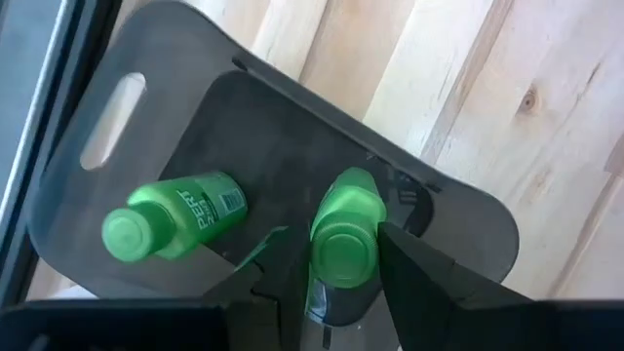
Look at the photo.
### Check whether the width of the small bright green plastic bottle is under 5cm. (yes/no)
yes

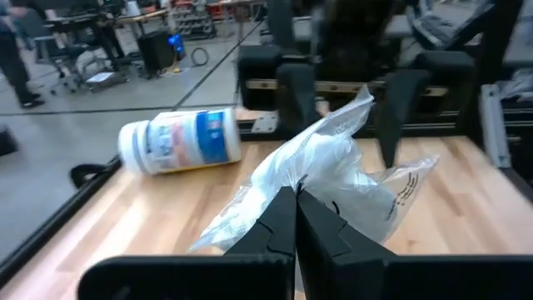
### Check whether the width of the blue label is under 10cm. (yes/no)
yes

